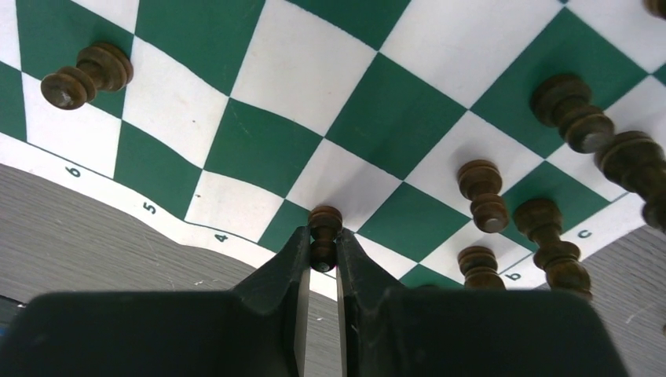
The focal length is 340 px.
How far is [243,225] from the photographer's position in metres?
0.165

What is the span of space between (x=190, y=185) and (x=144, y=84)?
0.046 meters

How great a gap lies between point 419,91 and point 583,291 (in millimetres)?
84

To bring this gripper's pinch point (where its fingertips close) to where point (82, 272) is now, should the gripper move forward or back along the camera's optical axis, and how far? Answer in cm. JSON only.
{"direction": "forward", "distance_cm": 6.5}

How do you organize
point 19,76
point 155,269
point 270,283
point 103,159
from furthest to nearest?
1. point 155,269
2. point 103,159
3. point 19,76
4. point 270,283

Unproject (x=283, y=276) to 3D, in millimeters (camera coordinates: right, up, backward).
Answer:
(-12, -22, -88)

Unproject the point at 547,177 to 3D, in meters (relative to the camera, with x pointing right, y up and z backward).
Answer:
(0.084, 0.006, -0.129)

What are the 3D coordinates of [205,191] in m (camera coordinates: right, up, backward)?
(-0.055, 0.001, -0.152)

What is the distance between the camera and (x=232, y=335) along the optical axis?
41 mm

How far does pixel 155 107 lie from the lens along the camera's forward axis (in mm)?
129

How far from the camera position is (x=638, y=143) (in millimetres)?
110

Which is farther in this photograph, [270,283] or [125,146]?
[125,146]

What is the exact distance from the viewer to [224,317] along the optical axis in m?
0.038

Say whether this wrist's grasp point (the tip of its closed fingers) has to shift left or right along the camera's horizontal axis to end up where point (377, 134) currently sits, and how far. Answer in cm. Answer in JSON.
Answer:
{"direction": "right", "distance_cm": 2.1}

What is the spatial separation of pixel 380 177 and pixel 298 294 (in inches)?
2.65

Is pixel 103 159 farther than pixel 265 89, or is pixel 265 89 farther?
pixel 103 159

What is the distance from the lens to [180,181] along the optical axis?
150 mm

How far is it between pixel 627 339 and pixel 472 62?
0.652 ft

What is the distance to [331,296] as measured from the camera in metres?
0.197

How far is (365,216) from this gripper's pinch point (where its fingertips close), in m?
0.021

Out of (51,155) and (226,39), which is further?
(51,155)

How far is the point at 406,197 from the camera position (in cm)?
14.3

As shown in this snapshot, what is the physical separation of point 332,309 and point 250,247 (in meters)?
0.068

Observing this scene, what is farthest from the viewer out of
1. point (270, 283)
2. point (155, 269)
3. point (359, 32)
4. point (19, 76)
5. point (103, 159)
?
point (155, 269)

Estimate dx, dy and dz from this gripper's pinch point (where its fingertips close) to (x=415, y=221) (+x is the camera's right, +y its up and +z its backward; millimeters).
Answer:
(42, 5, -2)

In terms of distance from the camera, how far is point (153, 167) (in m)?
0.148

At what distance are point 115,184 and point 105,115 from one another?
3.8 centimetres
